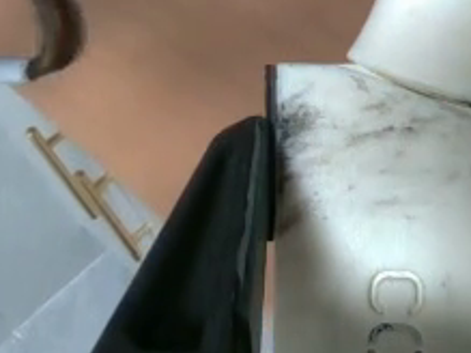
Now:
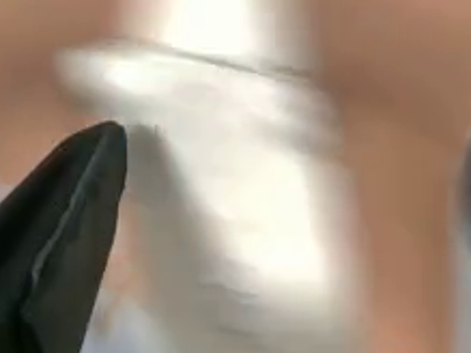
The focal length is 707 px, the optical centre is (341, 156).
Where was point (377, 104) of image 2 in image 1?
hidden
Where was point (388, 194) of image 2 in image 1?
hidden
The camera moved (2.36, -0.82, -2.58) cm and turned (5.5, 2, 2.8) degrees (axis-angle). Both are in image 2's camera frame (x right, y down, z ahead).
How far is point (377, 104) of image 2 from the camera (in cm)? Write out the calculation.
In image 1: hidden, so can't triangulate
Estimated depth ~ 62.7 cm
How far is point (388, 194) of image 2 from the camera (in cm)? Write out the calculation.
In image 1: hidden, so can't triangulate
Estimated depth ~ 54.9 cm
